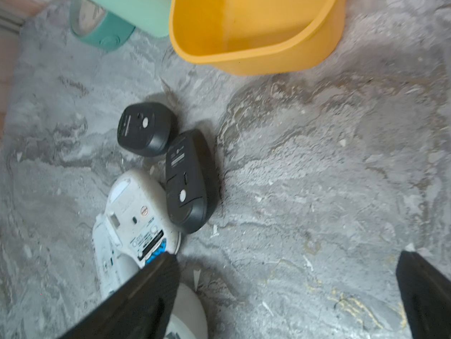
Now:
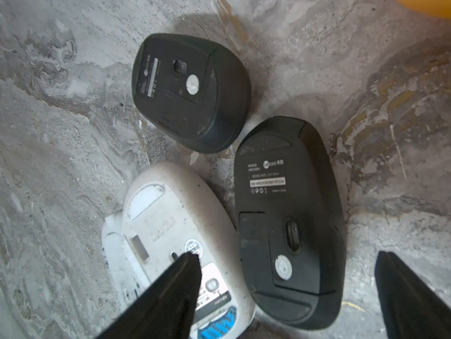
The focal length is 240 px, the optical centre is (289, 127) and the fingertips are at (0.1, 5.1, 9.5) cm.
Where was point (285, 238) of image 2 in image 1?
[184, 181]
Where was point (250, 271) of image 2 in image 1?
[170, 207]
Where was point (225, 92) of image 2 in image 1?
[159, 122]
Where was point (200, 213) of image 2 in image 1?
[149, 190]
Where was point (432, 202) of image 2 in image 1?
[255, 154]
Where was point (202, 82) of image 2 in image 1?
[149, 119]
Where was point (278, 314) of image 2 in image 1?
[179, 220]
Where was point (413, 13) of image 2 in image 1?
[238, 75]
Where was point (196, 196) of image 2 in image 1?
[148, 182]
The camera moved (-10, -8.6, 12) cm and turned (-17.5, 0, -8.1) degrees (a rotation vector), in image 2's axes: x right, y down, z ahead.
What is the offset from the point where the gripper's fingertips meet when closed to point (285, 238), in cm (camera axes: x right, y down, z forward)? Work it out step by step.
Same point in image 1: (184, 181)
Lens distortion: small
Without the rotation = (184, 181) rotated by (17.5, 0, 8.1) degrees = (184, 92)
Disparity in y = 92 - 238 = -146 px
Pixels from centre = 92 - 127 = -35 px
Depth = (focal length * move down - pixels from centre * move ahead) / disparity = (240 * (-8.6) - (-35) * 12) / (-146) = (-2064 - (-420)) / (-146) = -1644 / (-146) = 11.3 cm
Right of the camera: about -0.2 cm
Down from the camera: about 4.8 cm
From the fingertips = (right, down, depth) - fingertips = (-0.2, 4.8, 11.3) - (0.1, 5.1, 9.5) = (-0.3, -0.3, 1.8) cm
Is that point where the fingertips would close? no
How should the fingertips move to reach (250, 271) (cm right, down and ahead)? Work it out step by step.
Same point in image 1: (170, 207)
Lens distortion: small
Without the rotation = (170, 207) rotated by (17.5, 0, 8.1) degrees = (170, 115)
Disparity in y = 115 - 271 = -156 px
Pixels from centre = 115 - 127 = -12 px
Depth = (focal length * move down - pixels from centre * move ahead) / disparity = (240 * (-8.6) - (-12) * 12) / (-156) = (-2064 - (-144)) / (-156) = -1920 / (-156) = 12.3 cm
Right of the camera: about -2.0 cm
Down from the camera: about 6.9 cm
From the fingertips = (right, down, depth) - fingertips = (-2.0, 6.9, 12.3) - (0.1, 5.1, 9.5) = (-2.1, 1.8, 2.8) cm
Is that point where the fingertips would close? no
